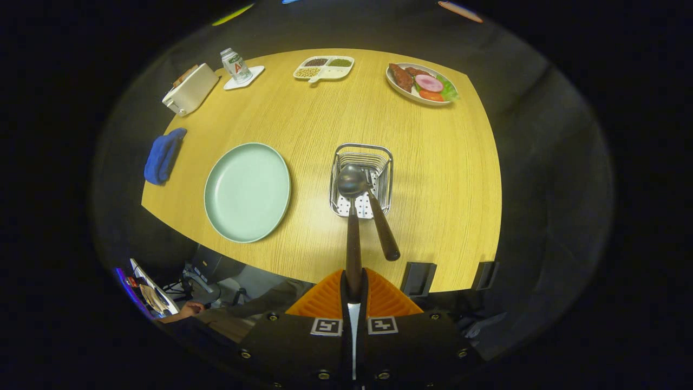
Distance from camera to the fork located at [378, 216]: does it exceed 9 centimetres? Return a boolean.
True

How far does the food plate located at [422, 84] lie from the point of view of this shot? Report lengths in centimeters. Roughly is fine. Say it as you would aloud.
Thirty-two centimetres.

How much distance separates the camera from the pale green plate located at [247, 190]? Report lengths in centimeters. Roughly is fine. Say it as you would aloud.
Thirty-one centimetres.

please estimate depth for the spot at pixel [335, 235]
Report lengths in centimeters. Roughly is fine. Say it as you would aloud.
Thirty centimetres.

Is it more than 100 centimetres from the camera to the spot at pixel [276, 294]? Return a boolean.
False

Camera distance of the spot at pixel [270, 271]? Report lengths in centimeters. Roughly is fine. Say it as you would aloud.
Twenty-nine centimetres.

